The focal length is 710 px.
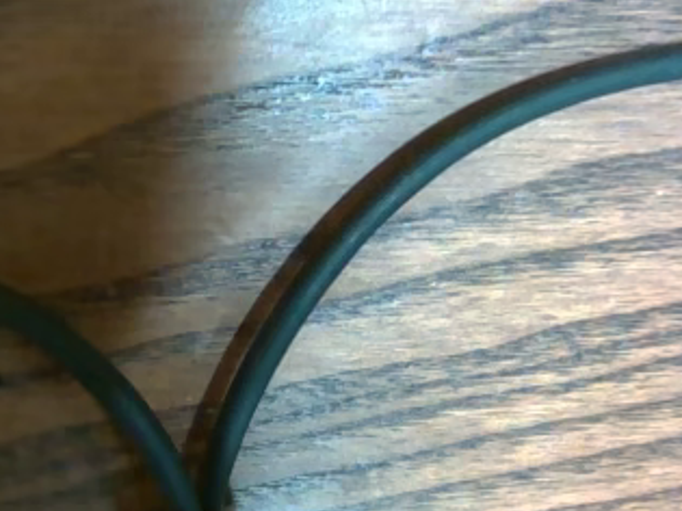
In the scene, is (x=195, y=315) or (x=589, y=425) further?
(x=589, y=425)

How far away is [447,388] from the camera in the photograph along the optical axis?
0.315ft

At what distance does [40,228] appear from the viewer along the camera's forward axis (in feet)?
0.247

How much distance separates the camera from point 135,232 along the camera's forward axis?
7.9 cm

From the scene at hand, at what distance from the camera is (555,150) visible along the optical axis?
9.1cm

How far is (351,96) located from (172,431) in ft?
0.151

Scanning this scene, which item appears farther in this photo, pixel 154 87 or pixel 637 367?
pixel 637 367

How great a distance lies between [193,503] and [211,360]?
0.062 feet

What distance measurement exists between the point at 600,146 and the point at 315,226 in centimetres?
3.6

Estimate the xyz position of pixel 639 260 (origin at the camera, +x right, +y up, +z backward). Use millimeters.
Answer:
(38, -1, -99)

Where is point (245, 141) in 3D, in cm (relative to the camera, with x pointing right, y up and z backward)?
(-1.1, 1.3, -8.0)

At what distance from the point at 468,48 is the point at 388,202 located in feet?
0.062

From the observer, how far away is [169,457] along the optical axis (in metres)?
0.084

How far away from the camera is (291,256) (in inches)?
3.35

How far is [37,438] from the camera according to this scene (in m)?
0.081

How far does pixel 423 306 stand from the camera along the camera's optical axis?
0.092 m

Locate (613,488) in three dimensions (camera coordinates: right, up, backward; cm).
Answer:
(3.9, -3.4, -10.9)

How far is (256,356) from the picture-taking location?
0.086 metres

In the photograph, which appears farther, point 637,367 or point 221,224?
point 637,367

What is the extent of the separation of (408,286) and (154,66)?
0.132 ft

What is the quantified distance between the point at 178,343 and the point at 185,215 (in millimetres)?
16
